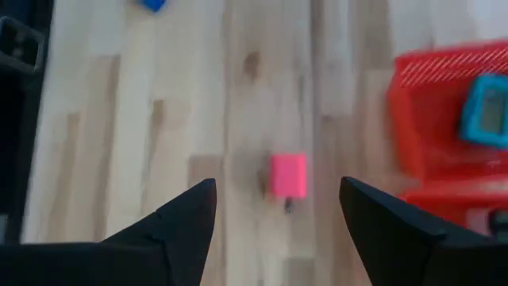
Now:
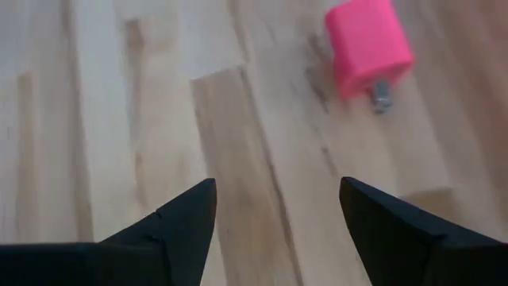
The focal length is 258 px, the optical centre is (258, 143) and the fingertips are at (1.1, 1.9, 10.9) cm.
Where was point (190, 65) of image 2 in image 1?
[191, 145]
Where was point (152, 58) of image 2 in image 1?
[167, 131]
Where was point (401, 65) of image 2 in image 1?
[299, 197]
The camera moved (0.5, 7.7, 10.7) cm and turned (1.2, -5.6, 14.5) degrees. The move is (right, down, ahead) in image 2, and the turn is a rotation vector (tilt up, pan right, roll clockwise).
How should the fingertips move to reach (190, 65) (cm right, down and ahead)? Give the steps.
In image 1: (191, 145)
Lens distortion: small
With the camera's turn undone = (191, 145) rotated by (-1.2, 5.6, -14.5) degrees = (220, 164)
Disparity in y = 164 - 65 = 99 px
Pixels from centre = 164 - 143 = 21 px
Depth = (focal length * move down - pixels from centre * move ahead) / disparity = (258 * 7.7 - 21 * 10.7) / 99 = (1986.6 - 224.7) / 99 = 1761.9 / 99 = 17.8 cm
Right of the camera = (x - centre x) * depth / focal length = (190 - 258) * 17.8 / 258 = -4.7 cm
Down from the camera = (y - centre y) * depth / focal length = (65 - 143) * 17.8 / 258 = -5.4 cm
From the fingertips = (right, down, depth) - fingertips = (-4.7, -5.4, 17.8) - (1.1, 1.9, 10.9) = (-5.8, -7.3, 6.9) cm
Would the fingertips close on that exact spot? no
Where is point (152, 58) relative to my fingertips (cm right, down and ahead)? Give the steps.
In image 1: (167, 131)
Lens distortion: small
With the camera's turn undone = (167, 131) rotated by (-1.2, 5.6, -14.5) degrees = (195, 156)
Disparity in y = 156 - 58 = 98 px
Pixels from centre = 156 - 143 = 13 px
Depth = (focal length * move down - pixels from centre * move ahead) / disparity = (258 * 7.7 - 13 * 10.7) / 98 = (1986.6 - 139.1) / 98 = 1847.5 / 98 = 18.9 cm
Right of the camera ~ -7.9 cm
Down from the camera ~ -6.3 cm
From the fingertips = (right, down, depth) - fingertips = (-7.9, -6.3, 18.9) - (1.1, 1.9, 10.9) = (-9.0, -8.2, 8.0) cm
Would the fingertips close on that exact spot? no
